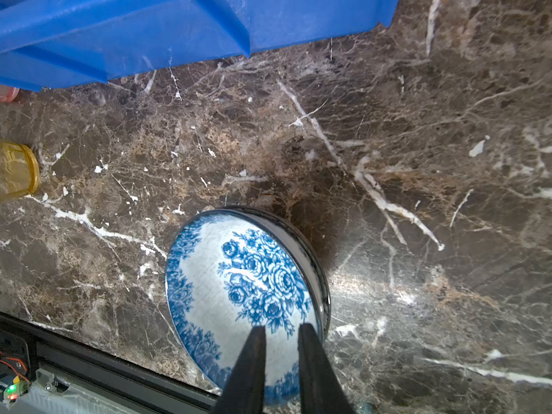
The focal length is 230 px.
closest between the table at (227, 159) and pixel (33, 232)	the table at (227, 159)
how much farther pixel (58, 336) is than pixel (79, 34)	7 in
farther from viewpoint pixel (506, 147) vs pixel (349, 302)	pixel (349, 302)
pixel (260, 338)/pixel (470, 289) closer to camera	pixel (260, 338)
